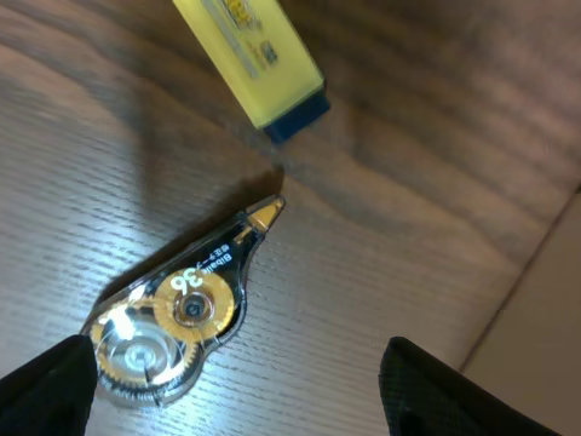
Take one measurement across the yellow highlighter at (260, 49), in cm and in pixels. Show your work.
Physical span ≈ 2.5 cm
Edges: (223, 75), (293, 28)
Span in pixels = √((293 - 223)² + (75 - 28)²) = 84 px
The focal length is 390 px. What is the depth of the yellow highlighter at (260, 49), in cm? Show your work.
Depth = focal length · physical span / span in pixels = 390 · 2.5 / 84 = 11.6 cm
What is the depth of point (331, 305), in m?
0.16
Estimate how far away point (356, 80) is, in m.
0.13
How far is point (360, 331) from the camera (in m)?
0.16
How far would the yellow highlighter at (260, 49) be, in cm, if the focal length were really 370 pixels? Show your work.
Depth = focal length · physical span / span in pixels = 370 · 2.5 / 84 = 11.0 cm
